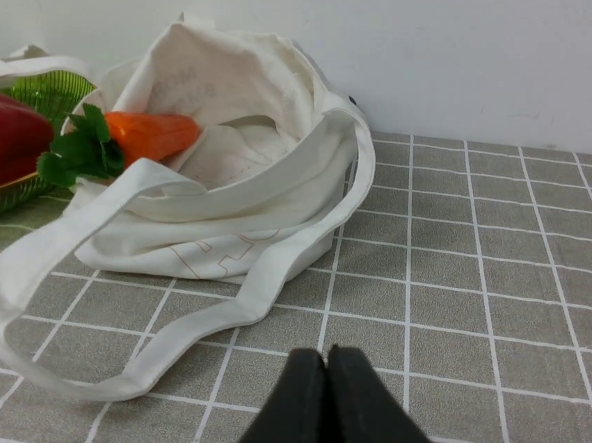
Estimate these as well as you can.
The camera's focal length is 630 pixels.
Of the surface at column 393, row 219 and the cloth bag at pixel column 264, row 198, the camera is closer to the cloth bag at pixel column 264, row 198.
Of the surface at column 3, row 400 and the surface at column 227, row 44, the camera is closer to the surface at column 3, row 400.
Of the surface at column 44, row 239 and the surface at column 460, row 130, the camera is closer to the surface at column 44, row 239.
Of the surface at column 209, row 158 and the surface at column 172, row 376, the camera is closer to the surface at column 172, row 376.
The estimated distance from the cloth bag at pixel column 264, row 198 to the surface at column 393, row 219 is one hundred twelve millimetres.
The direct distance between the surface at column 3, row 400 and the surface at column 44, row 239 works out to eighty-five millimetres.
